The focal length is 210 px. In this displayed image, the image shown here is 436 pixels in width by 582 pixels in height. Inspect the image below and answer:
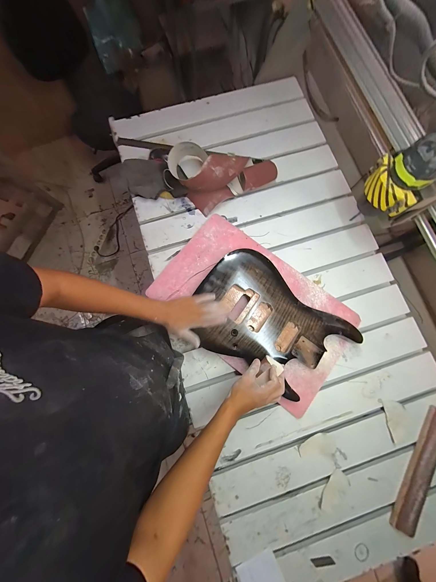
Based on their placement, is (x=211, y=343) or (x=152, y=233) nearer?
(x=211, y=343)

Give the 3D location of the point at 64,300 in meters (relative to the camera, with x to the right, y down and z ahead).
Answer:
(-0.281, 0.017, 0.379)

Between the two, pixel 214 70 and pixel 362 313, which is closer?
pixel 362 313

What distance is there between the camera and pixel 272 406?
556 mm

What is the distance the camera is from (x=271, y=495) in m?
0.514

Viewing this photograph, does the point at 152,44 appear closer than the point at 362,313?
No

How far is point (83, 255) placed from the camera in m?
1.465

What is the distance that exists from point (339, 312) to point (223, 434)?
442mm

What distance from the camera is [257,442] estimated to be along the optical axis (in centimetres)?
53.9

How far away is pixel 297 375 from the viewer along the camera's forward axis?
56.2cm

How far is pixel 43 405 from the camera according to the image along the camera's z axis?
7.96 inches

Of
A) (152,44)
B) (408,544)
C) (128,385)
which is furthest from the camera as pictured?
(152,44)

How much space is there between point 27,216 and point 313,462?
6.780 feet

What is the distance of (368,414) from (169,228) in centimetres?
76.6

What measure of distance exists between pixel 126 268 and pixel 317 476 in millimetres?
1437

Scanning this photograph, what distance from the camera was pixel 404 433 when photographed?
536 mm

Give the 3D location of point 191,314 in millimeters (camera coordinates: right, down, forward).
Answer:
(-68, 60, 524)

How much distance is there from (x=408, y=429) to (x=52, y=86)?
255.9cm

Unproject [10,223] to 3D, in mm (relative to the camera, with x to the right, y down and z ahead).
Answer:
(-1442, -465, 1435)

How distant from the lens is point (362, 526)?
19.83 inches

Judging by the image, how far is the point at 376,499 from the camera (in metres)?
0.514

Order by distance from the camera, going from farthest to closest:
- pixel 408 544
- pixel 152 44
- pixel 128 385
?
pixel 152 44 → pixel 408 544 → pixel 128 385

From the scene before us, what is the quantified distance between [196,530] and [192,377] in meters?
1.236
